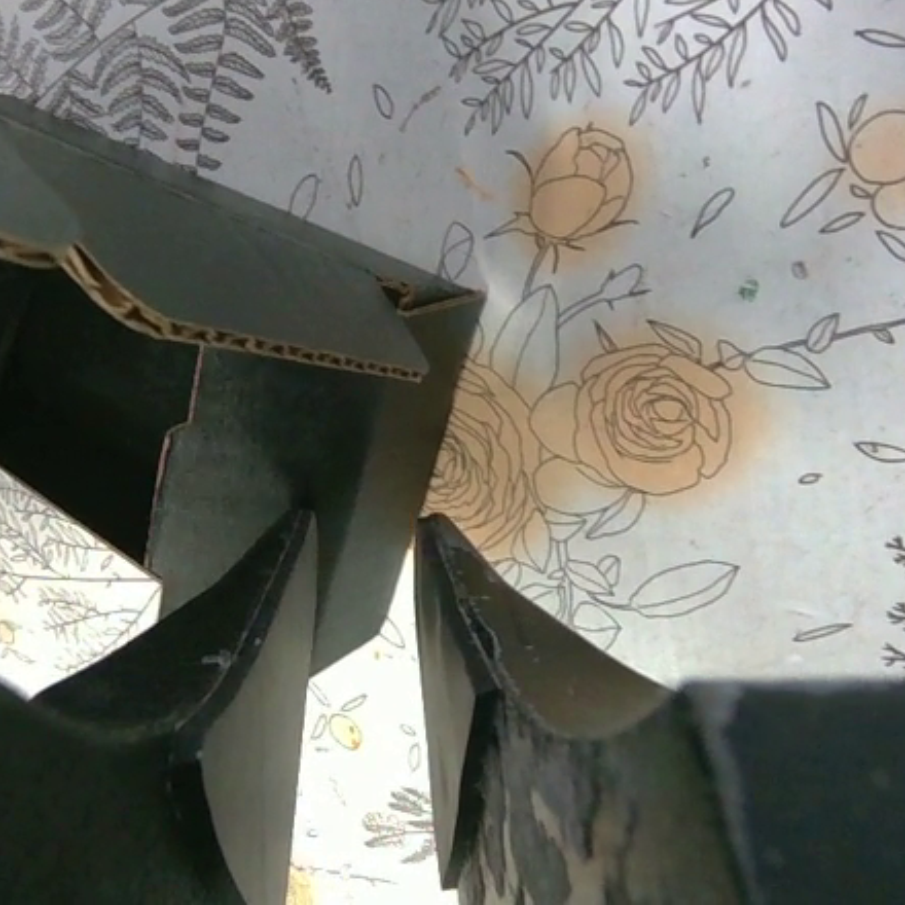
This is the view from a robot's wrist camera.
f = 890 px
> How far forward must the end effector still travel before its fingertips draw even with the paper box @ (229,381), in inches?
0.6
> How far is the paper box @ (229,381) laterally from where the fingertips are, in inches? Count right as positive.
-0.8
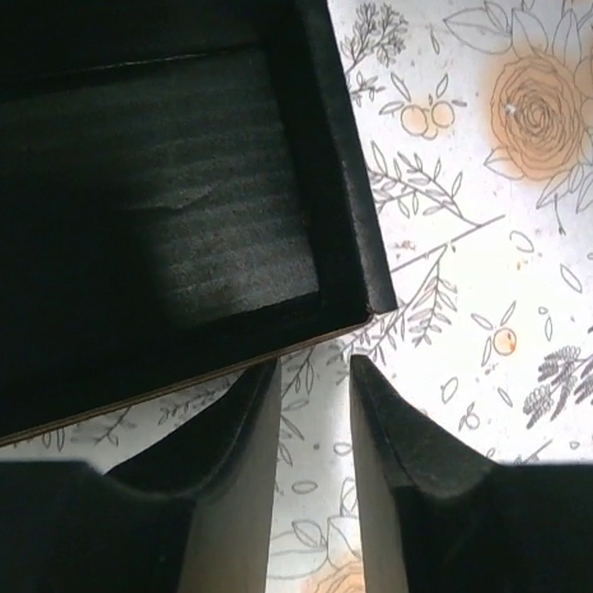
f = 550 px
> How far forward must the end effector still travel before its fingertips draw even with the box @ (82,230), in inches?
0.7
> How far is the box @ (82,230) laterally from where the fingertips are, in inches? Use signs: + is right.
-2.3
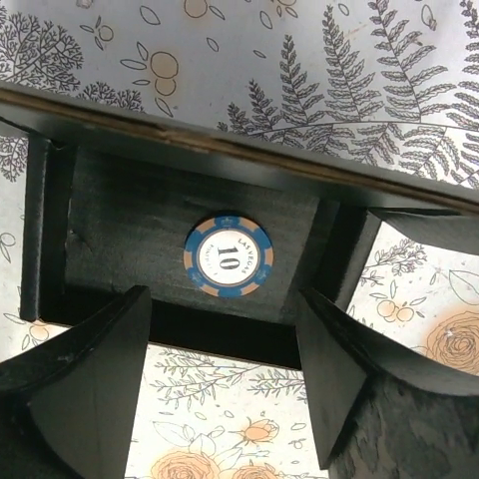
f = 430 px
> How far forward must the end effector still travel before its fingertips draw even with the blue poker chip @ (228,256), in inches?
1.5
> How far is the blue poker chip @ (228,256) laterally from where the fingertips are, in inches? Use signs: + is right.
+0.1
